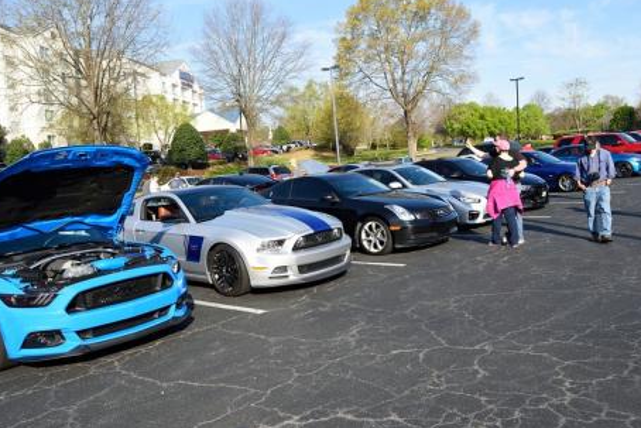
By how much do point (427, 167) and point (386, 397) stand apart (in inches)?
427

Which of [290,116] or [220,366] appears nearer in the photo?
[220,366]

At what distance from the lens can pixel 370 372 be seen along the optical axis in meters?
4.77

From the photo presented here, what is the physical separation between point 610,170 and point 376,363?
6.12m

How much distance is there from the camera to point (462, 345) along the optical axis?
5.23m

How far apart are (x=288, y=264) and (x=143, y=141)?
203 feet

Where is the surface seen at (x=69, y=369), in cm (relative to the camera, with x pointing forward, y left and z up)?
(555, 225, -139)

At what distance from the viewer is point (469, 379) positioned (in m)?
4.47

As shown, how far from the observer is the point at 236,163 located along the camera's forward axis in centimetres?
4807

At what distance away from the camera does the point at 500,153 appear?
9.54 m

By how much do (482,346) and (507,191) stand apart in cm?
479

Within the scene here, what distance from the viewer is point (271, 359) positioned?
5275 millimetres

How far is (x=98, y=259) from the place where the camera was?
570 centimetres

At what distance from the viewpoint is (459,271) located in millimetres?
8195

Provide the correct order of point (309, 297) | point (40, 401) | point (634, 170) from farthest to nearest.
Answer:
point (634, 170), point (309, 297), point (40, 401)

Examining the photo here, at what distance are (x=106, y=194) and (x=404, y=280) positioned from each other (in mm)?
3840

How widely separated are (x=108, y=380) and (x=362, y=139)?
2363 inches

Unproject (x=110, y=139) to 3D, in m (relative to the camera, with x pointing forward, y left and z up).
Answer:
(34.58, 11.94, 4.28)

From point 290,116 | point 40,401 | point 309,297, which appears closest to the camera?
point 40,401

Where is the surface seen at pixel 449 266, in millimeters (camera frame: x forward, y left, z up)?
(8632, -1843, -741)

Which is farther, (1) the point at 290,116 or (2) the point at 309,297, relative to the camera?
(1) the point at 290,116

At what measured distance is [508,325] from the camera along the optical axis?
5682 mm

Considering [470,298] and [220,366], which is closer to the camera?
[220,366]
